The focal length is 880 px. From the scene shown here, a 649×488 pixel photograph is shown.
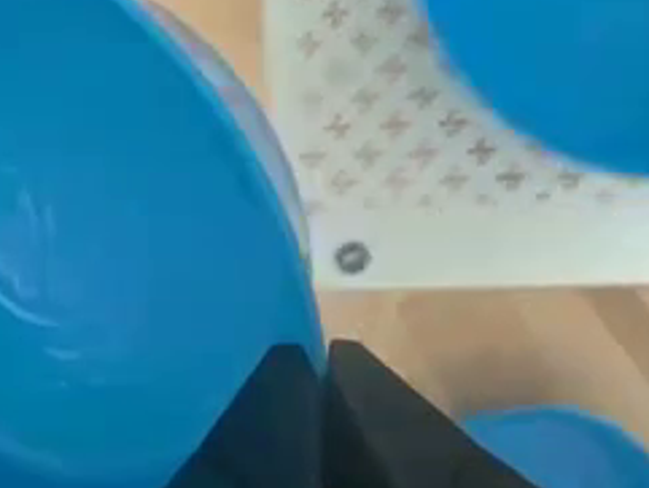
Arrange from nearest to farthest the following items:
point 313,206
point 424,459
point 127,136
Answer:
point 424,459, point 127,136, point 313,206

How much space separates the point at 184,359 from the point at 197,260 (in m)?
0.018

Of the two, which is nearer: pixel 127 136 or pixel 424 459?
pixel 424 459

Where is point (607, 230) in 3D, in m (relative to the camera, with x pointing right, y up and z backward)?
(0.078, 0.004, -0.252)

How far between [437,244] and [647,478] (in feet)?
0.599

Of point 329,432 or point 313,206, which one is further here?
point 313,206

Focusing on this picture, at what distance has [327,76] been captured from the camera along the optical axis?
0.251 metres

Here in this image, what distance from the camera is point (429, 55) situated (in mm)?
250

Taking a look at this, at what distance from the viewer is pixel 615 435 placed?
0.374 meters

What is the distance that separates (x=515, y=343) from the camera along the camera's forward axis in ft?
1.289

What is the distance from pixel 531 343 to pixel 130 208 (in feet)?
0.909

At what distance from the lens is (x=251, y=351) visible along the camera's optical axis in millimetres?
148

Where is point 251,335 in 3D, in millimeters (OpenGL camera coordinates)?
(-13, -16, -147)

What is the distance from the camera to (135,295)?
0.500 ft

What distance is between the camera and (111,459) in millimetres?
155

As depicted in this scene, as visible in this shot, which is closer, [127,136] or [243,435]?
[243,435]

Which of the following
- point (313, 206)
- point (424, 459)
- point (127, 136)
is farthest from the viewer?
point (313, 206)

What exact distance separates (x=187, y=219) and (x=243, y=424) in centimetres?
7.2

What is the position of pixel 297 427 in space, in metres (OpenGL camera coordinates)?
(-0.003, -0.017, -0.080)

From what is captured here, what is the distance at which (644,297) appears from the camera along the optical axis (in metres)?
0.388

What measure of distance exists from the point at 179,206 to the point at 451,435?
3.14 inches

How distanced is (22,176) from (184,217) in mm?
31

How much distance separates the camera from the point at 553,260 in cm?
25.3
